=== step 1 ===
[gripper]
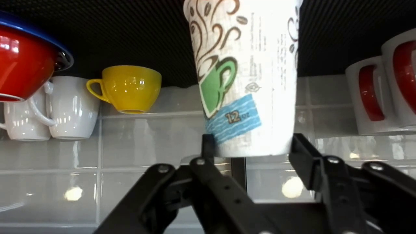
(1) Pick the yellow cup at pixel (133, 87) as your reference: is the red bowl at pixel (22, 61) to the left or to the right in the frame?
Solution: left
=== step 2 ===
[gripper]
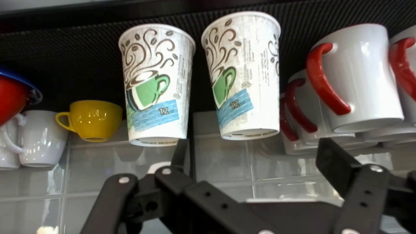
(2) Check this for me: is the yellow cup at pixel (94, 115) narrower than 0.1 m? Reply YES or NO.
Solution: YES
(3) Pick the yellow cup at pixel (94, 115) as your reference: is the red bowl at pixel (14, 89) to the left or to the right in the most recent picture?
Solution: left
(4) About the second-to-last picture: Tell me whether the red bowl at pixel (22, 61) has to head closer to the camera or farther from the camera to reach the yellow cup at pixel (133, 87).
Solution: farther
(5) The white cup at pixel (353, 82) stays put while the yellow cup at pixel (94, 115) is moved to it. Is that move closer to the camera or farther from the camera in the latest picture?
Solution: closer
